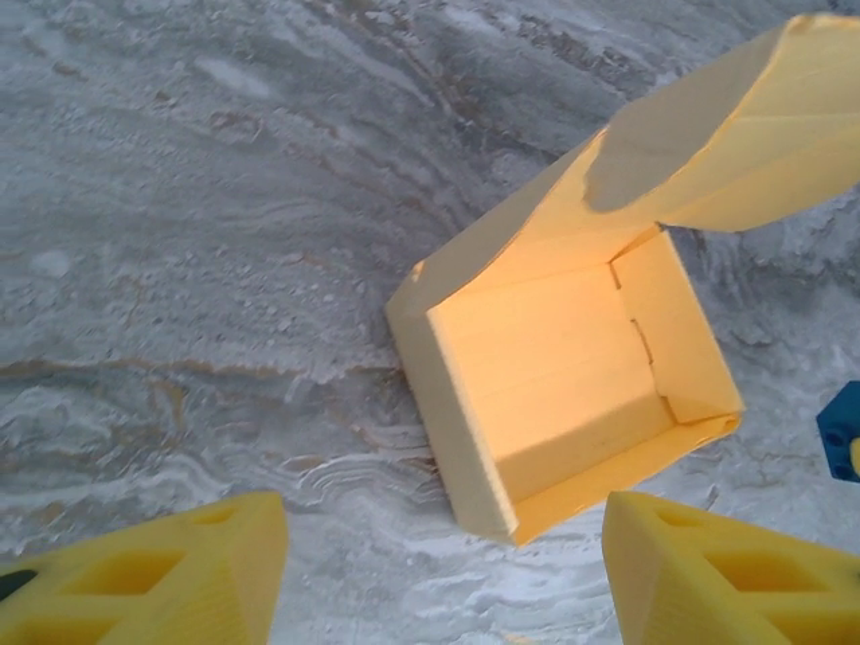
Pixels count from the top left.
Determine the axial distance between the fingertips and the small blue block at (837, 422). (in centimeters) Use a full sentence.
Ignoring sideways offset, the small blue block at (837, 422) is ahead of the fingertips along the tool axis by 12.4 cm.
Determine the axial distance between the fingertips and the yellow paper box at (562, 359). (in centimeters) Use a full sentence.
Ignoring sideways offset, the yellow paper box at (562, 359) is ahead of the fingertips along the tool axis by 16.8 cm.
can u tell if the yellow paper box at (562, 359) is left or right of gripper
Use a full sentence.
To grasp the yellow paper box at (562, 359), the jaws have to slide right.
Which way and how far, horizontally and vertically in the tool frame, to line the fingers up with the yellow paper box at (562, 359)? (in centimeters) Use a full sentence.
In the end effector's frame, pointing the fingers straight at the yellow paper box at (562, 359) calls for a shift of 6.1 cm right and 6.1 cm down.
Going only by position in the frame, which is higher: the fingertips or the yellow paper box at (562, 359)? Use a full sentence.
The yellow paper box at (562, 359) is higher in the frame.
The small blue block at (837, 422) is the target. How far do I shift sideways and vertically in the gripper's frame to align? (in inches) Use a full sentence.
In the tool frame, pointing the fingers straight at the small blue block at (837, 422) calls for a shift of 6.9 in right and 2.7 in down.
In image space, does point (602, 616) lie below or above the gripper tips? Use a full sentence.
Point (602, 616) appears below the gripper tips in the photo.
